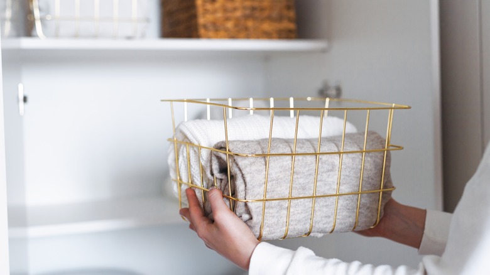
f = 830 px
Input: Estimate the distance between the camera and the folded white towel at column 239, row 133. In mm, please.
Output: ~989 millimeters.
